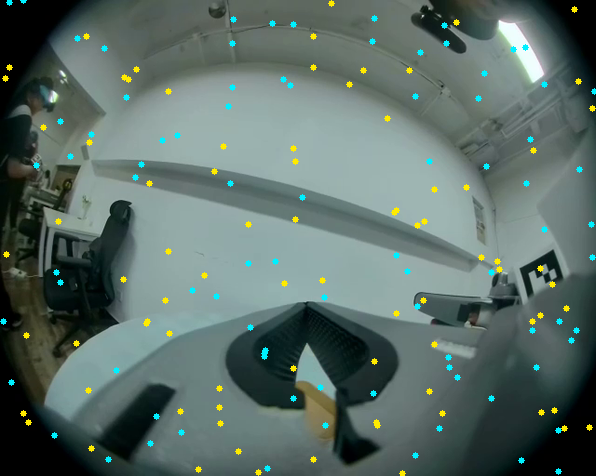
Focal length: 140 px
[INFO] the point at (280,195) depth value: 0.886 m
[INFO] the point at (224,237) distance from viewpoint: 0.812 m
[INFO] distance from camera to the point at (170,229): 0.772 m
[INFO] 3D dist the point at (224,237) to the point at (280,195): 0.448 m
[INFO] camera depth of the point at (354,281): 0.859 m
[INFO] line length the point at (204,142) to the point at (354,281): 1.348 m
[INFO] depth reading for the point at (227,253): 0.802 m
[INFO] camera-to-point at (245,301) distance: 0.769 m
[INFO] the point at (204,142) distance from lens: 0.723 m
